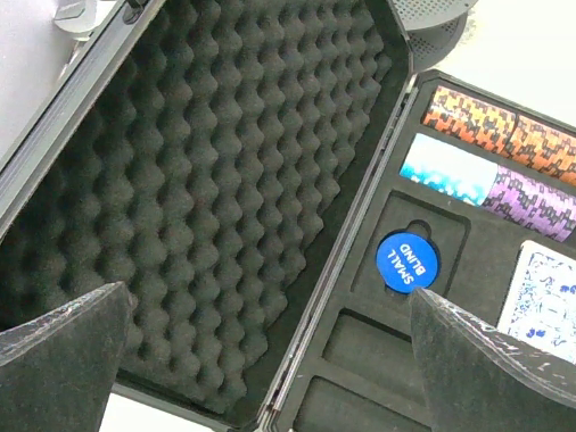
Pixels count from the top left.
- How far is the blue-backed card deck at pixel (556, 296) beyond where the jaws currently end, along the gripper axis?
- Estimated 4.5 inches.
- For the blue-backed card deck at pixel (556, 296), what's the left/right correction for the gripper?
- Just about 7.9 inches to the right.
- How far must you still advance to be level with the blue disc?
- 5.8 inches from the fingertips.
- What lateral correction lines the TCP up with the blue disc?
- Roughly 3.9 inches to the right.
